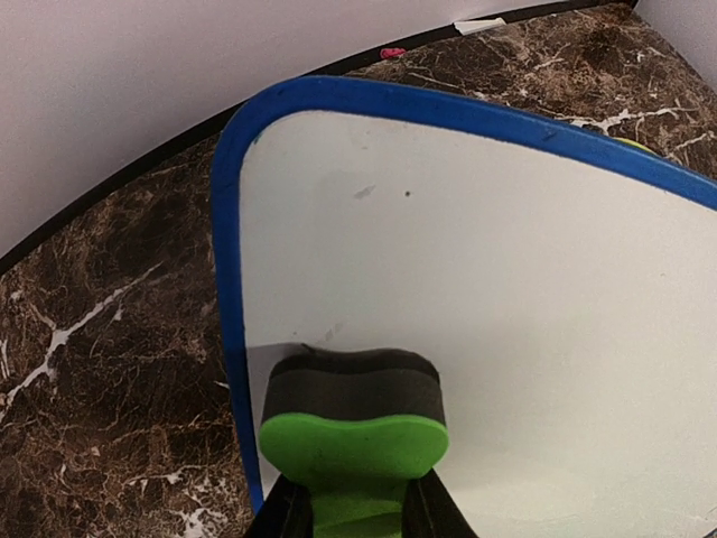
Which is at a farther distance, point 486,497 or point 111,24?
point 111,24

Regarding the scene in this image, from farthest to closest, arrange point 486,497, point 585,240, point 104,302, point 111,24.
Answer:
point 104,302 > point 111,24 > point 486,497 > point 585,240

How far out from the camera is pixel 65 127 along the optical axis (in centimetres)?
21.5

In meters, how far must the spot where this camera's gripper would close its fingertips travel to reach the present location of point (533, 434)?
0.051

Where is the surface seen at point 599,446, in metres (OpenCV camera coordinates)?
(0.080, 0.056, 0.095)

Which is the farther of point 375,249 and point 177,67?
point 177,67

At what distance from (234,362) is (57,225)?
0.907 ft

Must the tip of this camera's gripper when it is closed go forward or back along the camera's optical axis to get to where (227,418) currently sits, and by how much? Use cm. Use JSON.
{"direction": "forward", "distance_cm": 11.5}

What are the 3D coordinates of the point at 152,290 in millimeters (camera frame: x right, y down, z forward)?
(-129, 14, 232)

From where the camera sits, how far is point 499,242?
0.070 m

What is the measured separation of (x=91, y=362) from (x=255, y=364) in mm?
205

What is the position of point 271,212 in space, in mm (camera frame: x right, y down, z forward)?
(-14, -11, 71)

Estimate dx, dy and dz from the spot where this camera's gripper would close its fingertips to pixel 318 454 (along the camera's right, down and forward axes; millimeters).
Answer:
(-8, -18, -23)

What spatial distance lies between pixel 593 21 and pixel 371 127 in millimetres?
481

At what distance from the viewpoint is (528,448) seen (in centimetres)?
9.7

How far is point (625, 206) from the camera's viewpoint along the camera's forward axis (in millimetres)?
64

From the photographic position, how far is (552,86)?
0.287m

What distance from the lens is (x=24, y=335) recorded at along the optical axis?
221 mm

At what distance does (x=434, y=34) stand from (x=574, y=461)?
375 mm

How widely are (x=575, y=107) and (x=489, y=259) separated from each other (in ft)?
1.004

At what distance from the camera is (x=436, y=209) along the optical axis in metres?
0.068

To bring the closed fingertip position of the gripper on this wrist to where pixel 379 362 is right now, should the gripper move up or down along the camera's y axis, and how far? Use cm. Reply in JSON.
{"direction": "up", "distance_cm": 3.4}

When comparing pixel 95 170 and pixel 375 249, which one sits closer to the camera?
pixel 375 249

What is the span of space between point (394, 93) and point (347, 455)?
66mm

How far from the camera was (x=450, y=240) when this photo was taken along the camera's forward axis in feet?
0.233

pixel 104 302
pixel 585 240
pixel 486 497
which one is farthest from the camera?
pixel 104 302

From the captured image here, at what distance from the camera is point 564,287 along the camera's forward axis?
7.3 cm
